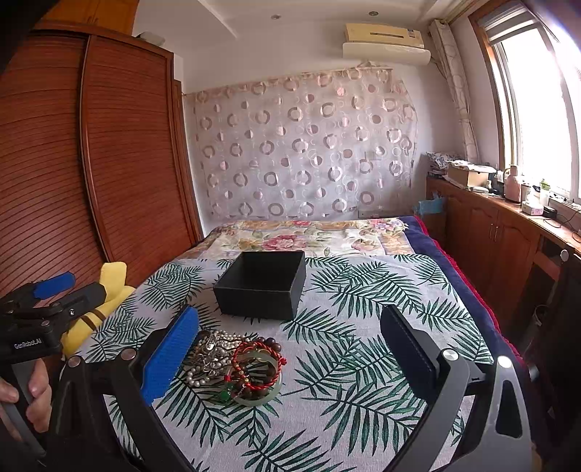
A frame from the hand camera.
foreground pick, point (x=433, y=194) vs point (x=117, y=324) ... Point (x=117, y=324).
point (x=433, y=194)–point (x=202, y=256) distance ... 200.5 centimetres.
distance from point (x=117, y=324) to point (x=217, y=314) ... 22.8 centimetres.
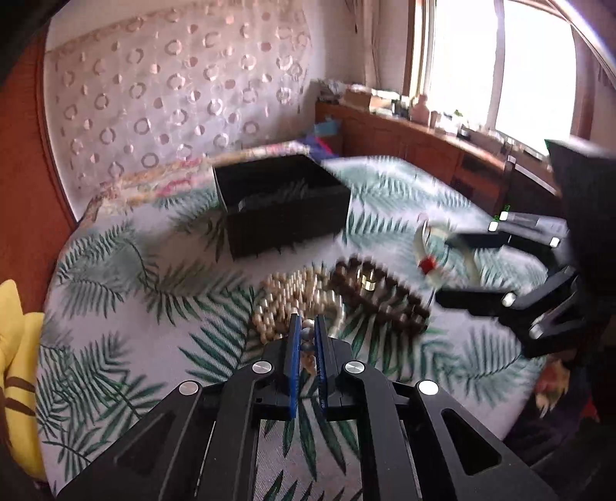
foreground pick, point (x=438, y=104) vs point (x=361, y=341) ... Point (x=361, y=341).
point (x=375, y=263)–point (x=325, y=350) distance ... 16.2 centimetres.
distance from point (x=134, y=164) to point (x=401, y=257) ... 214.6 centimetres.
